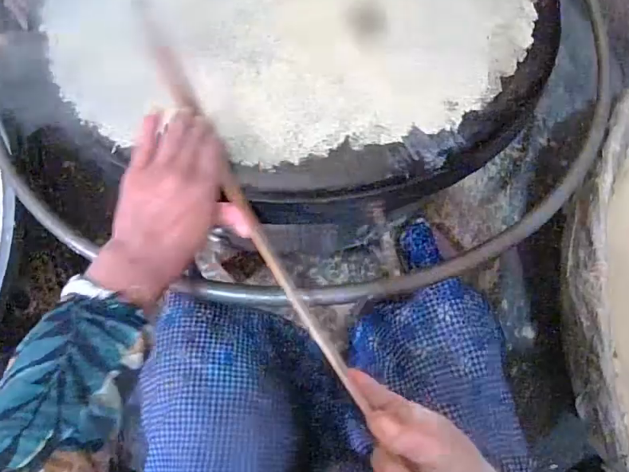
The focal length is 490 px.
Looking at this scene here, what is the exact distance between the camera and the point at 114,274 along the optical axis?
325mm

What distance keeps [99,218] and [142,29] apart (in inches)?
8.24

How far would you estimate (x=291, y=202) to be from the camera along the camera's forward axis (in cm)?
44.4

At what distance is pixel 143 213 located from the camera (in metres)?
0.35

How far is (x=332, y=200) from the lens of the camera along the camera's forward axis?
44.6 cm

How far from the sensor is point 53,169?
1.477 ft

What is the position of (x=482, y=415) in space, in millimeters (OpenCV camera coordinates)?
(159, 163, 417)

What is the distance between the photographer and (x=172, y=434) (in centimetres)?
46.5

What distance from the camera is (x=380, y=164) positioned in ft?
1.44

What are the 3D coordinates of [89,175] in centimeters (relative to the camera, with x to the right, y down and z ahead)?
(-21.6, -6.3, 43.8)

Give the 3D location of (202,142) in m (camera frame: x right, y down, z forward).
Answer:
(-0.092, -0.080, 0.399)

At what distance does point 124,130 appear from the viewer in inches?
17.28

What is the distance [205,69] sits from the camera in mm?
456
